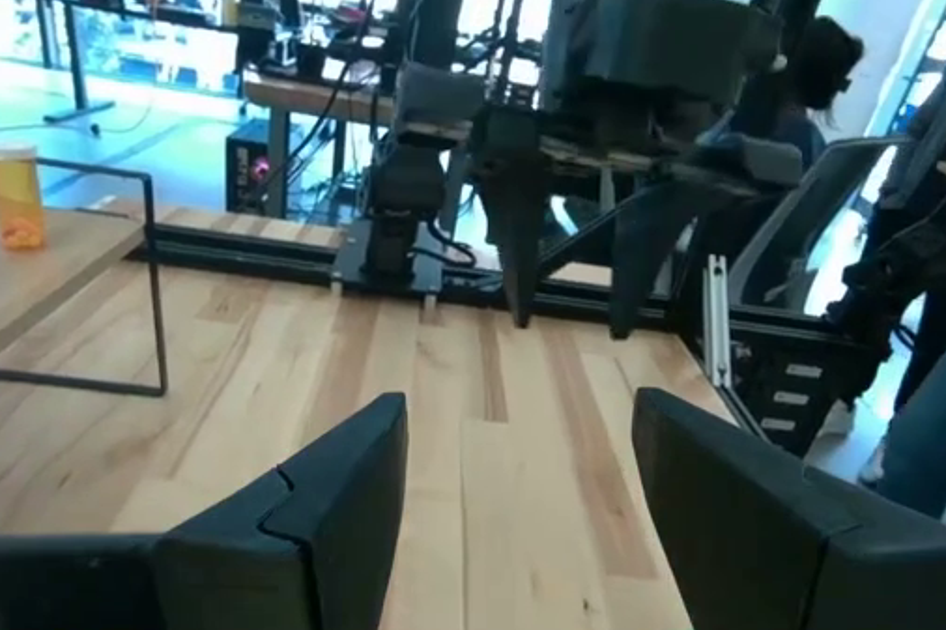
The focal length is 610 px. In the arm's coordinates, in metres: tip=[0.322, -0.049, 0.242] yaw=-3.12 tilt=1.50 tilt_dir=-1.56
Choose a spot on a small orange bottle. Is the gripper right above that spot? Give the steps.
Small orange bottle: at (12, 157)
Where the gripper would land: below the image
Error right in the image ~ -0.257 m
Error up in the image ~ 0.242 m
Image right, in the arm's axes = (cos(yaw), sin(yaw)) = (cos(-3.12), sin(-3.12)) = (-1.000, -0.022)
Image up, in the arm's axes = (-sin(yaw), cos(yaw)) = (0.022, -1.000)
Move = error right * image right + error up * image up = -0.257 * (-1.000, -0.022) + 0.242 * (0.022, -1.000) = (0.262, -0.236) m
Goal = tip + move = (0.322, -0.049) + (0.262, -0.236) = (0.584, -0.285) m
Distance to move = sqrt(0.262**2 + (-0.236)**2) = 0.353 m
Lined up (within 0.02 m)? 0.353 >= 0.02, so no
